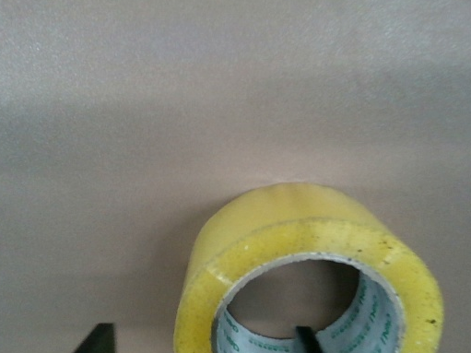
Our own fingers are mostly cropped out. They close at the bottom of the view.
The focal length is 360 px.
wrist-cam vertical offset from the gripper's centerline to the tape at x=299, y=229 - Up 2.4 inches.
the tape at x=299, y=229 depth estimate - 5.0 inches.
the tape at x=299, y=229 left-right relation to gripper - Right.
